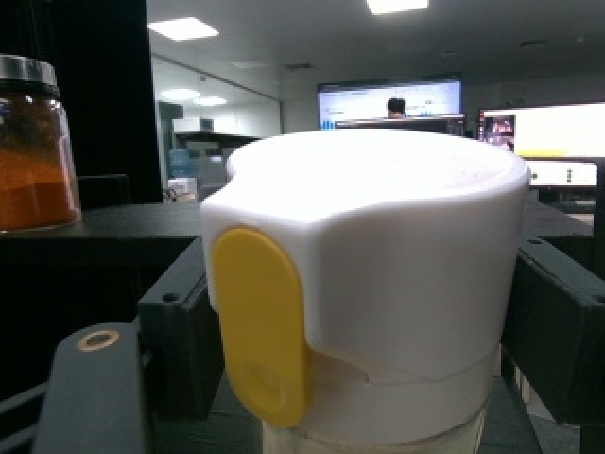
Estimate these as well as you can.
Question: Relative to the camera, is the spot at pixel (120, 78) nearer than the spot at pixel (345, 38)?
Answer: Yes

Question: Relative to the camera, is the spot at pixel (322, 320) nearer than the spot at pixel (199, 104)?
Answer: Yes

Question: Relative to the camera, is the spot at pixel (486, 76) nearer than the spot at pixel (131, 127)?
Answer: No

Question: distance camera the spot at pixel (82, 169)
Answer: The spot at pixel (82, 169) sits about 1.34 m away.

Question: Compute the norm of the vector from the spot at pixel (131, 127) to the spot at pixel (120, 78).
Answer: Straight line: 0.15 m.

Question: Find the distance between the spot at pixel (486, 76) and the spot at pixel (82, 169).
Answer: roughly 5.68 m

